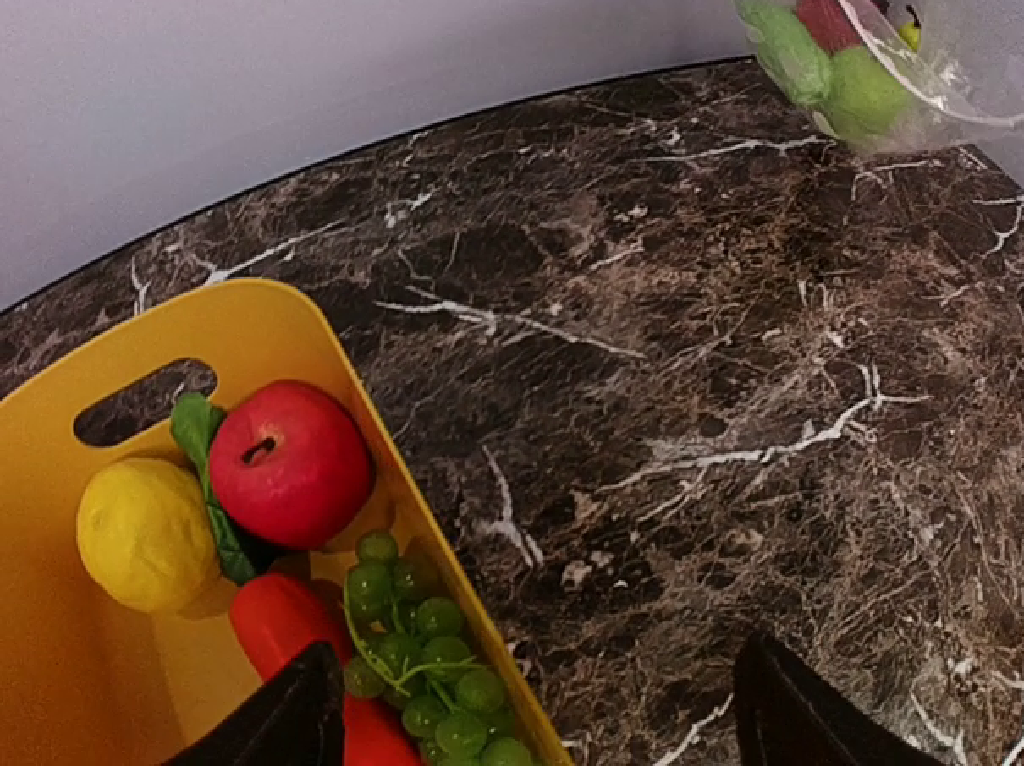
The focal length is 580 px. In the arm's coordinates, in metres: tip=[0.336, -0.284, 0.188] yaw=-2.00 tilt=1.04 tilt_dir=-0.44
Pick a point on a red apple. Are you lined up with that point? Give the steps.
Red apple: pixel (291, 469)
Spot straight below the gripper: (536, 690)
Offset right in the image ≈ -0.100 m
Offset up in the image ≈ 0.085 m
Image right, in the arm's axes = (cos(yaw), sin(yaw)) = (cos(-2.00), sin(-2.00)) = (-0.416, -0.909)
Image up, in the arm's axes = (-sin(yaw), cos(yaw)) = (0.909, -0.416)
Move = offset right × image right + offset up × image up = -0.100 × (-0.416, -0.909) + 0.085 × (0.909, -0.416) = (0.119, 0.056) m
Target = tip + move = (0.336, -0.284) + (0.119, 0.056) = (0.455, -0.228) m
Distance to move = √(0.119² + 0.056²) = 0.132 m
Lined up (within 0.02 m)? 0.132 ≥ 0.02, so no
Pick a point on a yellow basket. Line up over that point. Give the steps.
Yellow basket: pixel (110, 685)
Spot straight below the gripper: (536, 690)
Offset right in the image ≈ -0.212 m
Offset up in the image ≈ -0.020 m
Image right, in the arm's axes = (cos(yaw), sin(yaw)) = (cos(-2.00), sin(-2.00)) = (-0.416, -0.909)
Image up, in the arm's axes = (-sin(yaw), cos(yaw)) = (0.909, -0.416)
Move = offset right × image right + offset up × image up = -0.212 × (-0.416, -0.909) + (-0.020) × (0.909, -0.416) = (0.070, 0.201) m
Target = tip + move = (0.336, -0.284) + (0.070, 0.201) = (0.406, -0.083) m
Distance to move = √(0.070² + 0.201²) = 0.213 m
Lined up already (within 0.02 m)? 0.213 ≥ 0.02, so no
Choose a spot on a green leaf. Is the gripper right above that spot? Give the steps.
Green leaf: pixel (246, 555)
Spot straight below the gripper: (536, 690)
Offset right in the image ≈ -0.132 m
Offset up in the image ≈ 0.056 m
Image right, in the arm's axes = (cos(yaw), sin(yaw)) = (cos(-2.00), sin(-2.00)) = (-0.416, -0.909)
Image up, in the arm's axes = (-sin(yaw), cos(yaw)) = (0.909, -0.416)
Move = offset right × image right + offset up × image up = -0.132 × (-0.416, -0.909) + 0.056 × (0.909, -0.416) = (0.106, 0.097) m
Target = tip + move = (0.336, -0.284) + (0.106, 0.097) = (0.442, -0.187) m
Distance to move = √(0.106² + 0.097²) = 0.144 m
Lined up (within 0.02 m)? 0.144 ≥ 0.02, so no
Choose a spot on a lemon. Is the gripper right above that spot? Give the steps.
Lemon: pixel (144, 538)
Spot straight below the gripper: (536, 690)
Offset right in the image ≈ -0.167 m
Offset up in the image ≈ 0.049 m
Image right, in the arm's axes = (cos(yaw), sin(yaw)) = (cos(-2.00), sin(-2.00)) = (-0.416, -0.909)
Image up, in the arm's axes = (-sin(yaw), cos(yaw)) = (0.909, -0.416)
Move = offset right × image right + offset up × image up = -0.167 × (-0.416, -0.909) + 0.049 × (0.909, -0.416) = (0.114, 0.131) m
Target = tip + move = (0.336, -0.284) + (0.114, 0.131) = (0.450, -0.153) m
Distance to move = √(0.114² + 0.131²) = 0.174 m
Lined up (within 0.02 m)? 0.174 ≥ 0.02, so no
